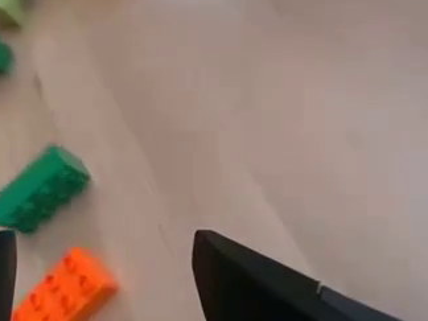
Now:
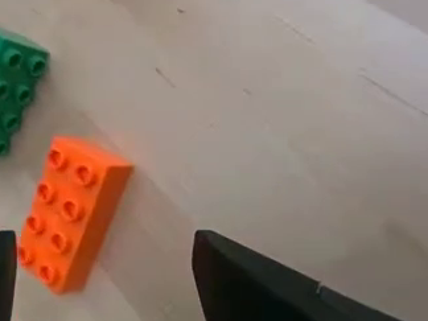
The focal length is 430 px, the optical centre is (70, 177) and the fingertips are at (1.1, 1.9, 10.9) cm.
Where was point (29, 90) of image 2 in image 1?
[66, 197]
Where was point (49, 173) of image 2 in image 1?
[59, 270]
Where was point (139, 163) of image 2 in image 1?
[124, 290]
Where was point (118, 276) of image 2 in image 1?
out of view
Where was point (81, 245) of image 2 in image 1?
out of view
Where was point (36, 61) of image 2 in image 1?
[79, 181]
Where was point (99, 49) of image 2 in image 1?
[127, 195]
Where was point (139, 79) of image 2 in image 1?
[146, 231]
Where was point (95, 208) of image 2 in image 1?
[83, 309]
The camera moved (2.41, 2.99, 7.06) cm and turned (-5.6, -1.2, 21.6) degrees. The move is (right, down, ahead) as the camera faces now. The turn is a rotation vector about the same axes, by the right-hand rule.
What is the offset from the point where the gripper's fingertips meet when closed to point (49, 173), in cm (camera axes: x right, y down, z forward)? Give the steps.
Same point in image 1: (59, 270)
Lens distortion: small
Without the rotation = (59, 270) rotated by (5.6, 1.2, -21.6) degrees = (95, 224)
Parallax in y = 224 − 173 = 51 px
Pixels from centre = 224 − 177 = 47 px
Depth = (focal length × move down − pixels from centre × move ahead) / parallax = (430 × 2.99 − 47 × 7.06) / 51 = (1285.7 − 331.82) / 51 = 953.88 / 51 = 18.7 cm
Right of the camera = (x − centre x) × depth / focal length = (49 − 70) × 18.7 / 430 = -0.9 cm
Down from the camera = (y − centre y) × depth / focal length = (173 − 177) × 18.7 / 430 = -0.2 cm
From the fingertips = (right, down, depth) − fingertips = (-0.9, -0.2, 18.7) − (1.1, 1.9, 10.9) = (-2.0, -2.1, 7.8) cm
Is that point where the fingertips would close? no
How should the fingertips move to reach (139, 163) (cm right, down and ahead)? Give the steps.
Same point in image 1: (124, 290)
Lens distortion: small
Without the rotation = (124, 290) rotated by (5.6, 1.2, -21.6) degrees = (161, 219)
Parallax in y = 219 − 163 = 56 px
Pixels from centre = 219 − 177 = 42 px
Depth = (focal length × move down − pixels from centre × move ahead) / parallax = (430 × 2.99 − 42 × 7.06) / 56 = (1285.7 − 296.52) / 56 = 989.18 / 56 = 17.7 cm
Right of the camera = (x − centre x) × depth / focal length = (139 − 70) × 17.7 / 430 = 2.8 cm
Down from the camera = (y − centre y) × depth / focal length = (163 − 177) × 17.7 / 430 = -0.6 cm
From the fingertips = (right, down, depth) − fingertips = (2.8, -0.6, 17.7) − (1.1, 1.9, 10.9) = (1.7, -2.5, 6.8) cm
Is that point where the fingertips would close? no
